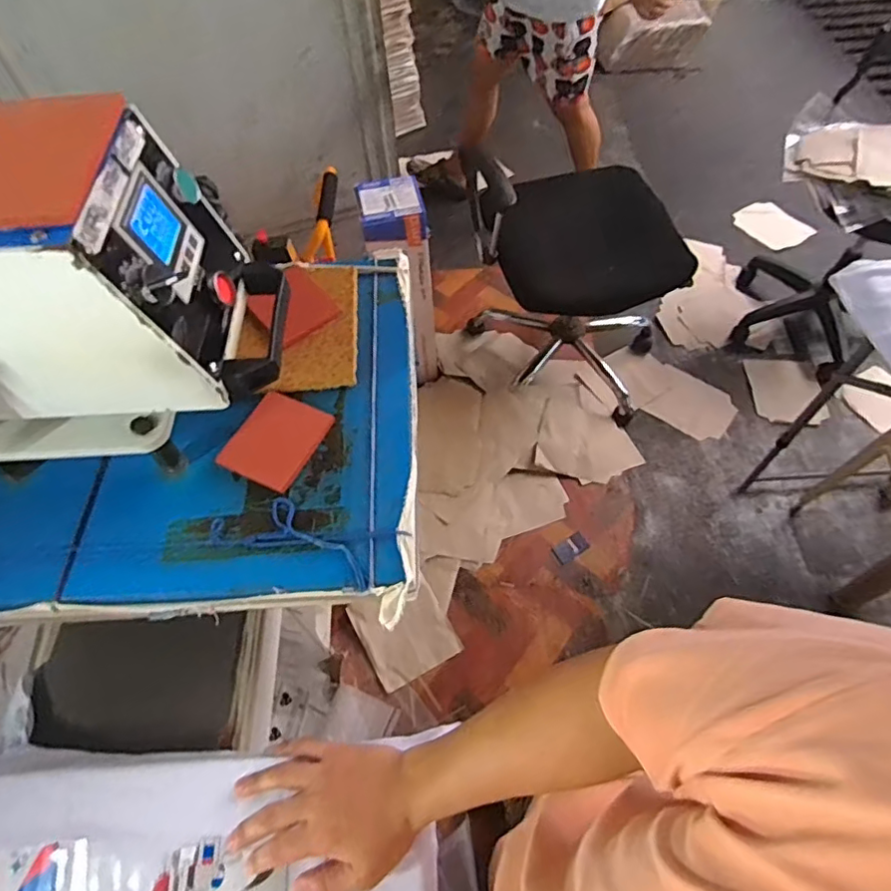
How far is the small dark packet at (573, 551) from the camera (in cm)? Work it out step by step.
Edge pixels: (555, 559), (585, 538)
True size ~ 9.9 cm
Size in the image = sqrt((585 - 555)**2 + (559 - 538)**2) = 37 px
Focal length ~ 560 px
Depth = focal length * true size / size in the image = 560 * 9.9 / 37 = 149.8 cm
